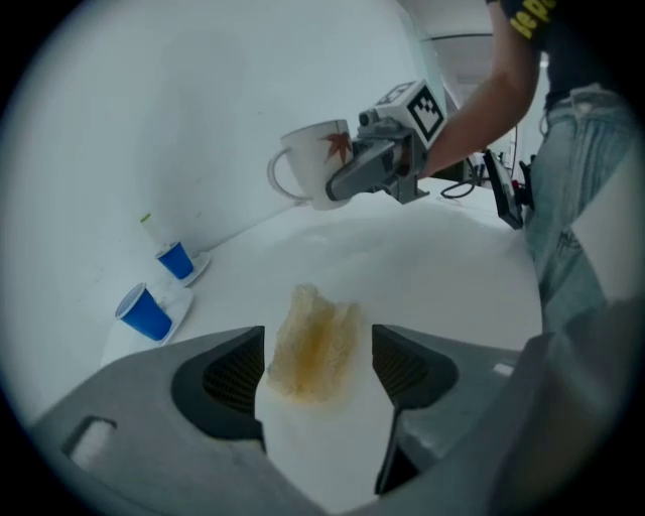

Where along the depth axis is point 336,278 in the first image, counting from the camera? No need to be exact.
roughly 8 inches
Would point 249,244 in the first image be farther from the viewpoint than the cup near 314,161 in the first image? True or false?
true
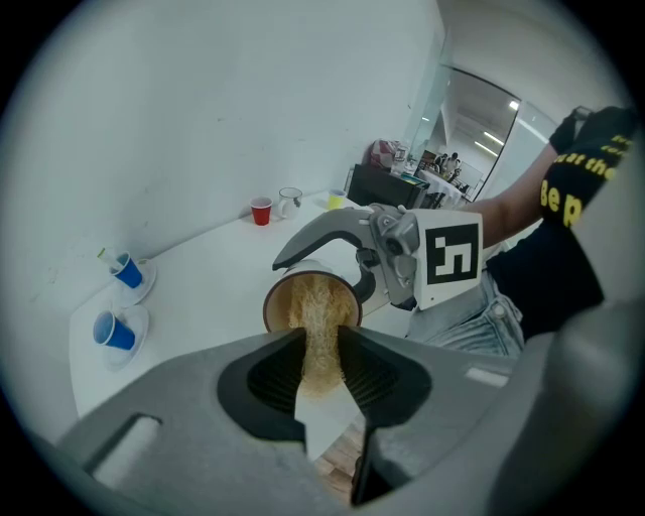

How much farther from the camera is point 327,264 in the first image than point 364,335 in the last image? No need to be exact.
6 inches
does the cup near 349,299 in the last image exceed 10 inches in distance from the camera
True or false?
false
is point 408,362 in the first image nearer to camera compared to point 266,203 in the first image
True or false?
true
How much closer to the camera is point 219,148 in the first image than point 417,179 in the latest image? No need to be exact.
18 inches
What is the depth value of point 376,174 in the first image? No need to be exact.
roughly 6 inches
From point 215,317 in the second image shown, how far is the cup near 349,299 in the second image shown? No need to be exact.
roughly 12 inches
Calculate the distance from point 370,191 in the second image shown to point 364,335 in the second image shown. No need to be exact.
roughly 35 inches
